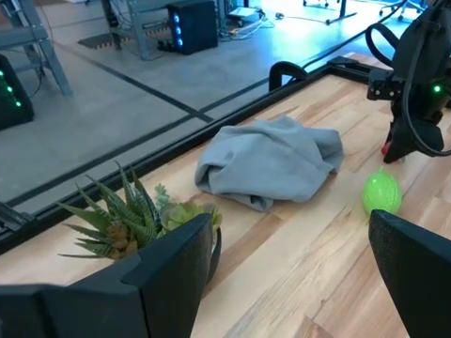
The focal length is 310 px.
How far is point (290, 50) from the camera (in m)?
3.519
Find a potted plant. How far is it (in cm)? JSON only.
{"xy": [136, 220], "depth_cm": 27.8}
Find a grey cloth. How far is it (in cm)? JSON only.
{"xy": [270, 160], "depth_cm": 42.7}
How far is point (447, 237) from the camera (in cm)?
38.2
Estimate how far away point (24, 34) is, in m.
2.332
